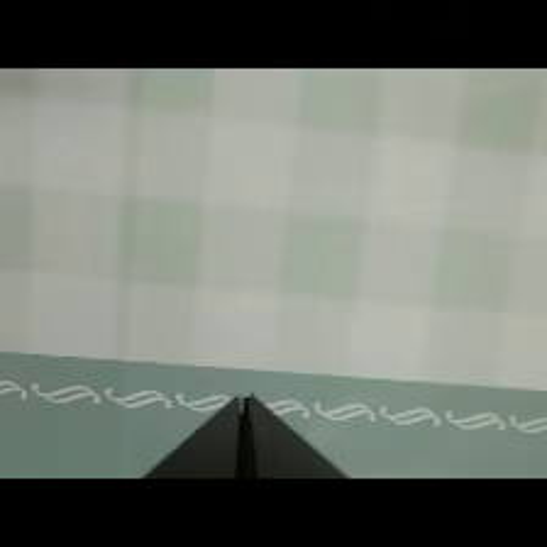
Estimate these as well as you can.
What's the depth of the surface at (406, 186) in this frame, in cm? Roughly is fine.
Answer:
29
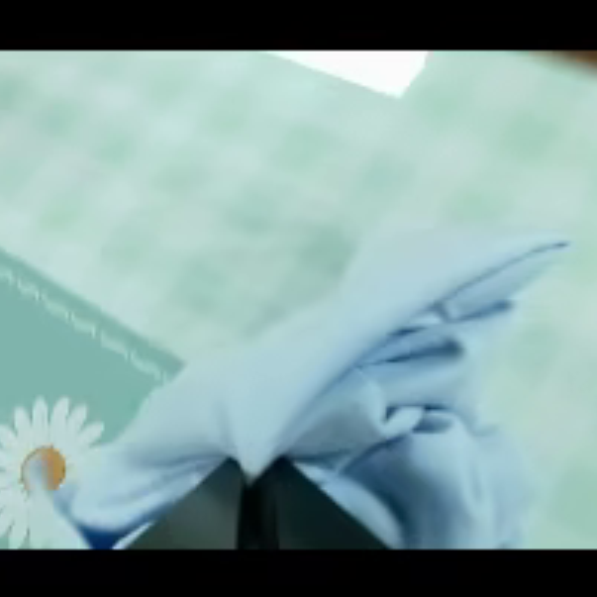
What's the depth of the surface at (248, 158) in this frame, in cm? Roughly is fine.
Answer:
57
